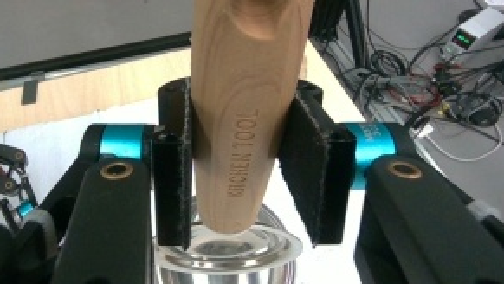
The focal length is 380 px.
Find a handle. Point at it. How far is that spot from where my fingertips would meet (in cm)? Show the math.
Where the fingertips would meet: pixel (226, 116), depth: about 11.2 cm
Handle: pixel (252, 19), depth: about 7.8 cm
Ahead = object depth - fingertip depth = 7.8 - 11.2 = -3.4 cm
Right of the fingertips: about 0.2 cm
Down from the fingertips: about -2.2 cm
Distance = sqrt(ahead^2 + right^2 + down^2) = sqrt((-3.4)^2 + 0.2^2 + (-2.2)^2) = 4.1 cm
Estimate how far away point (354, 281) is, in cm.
37.5
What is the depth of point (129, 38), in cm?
155.6
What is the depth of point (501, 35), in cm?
146.6
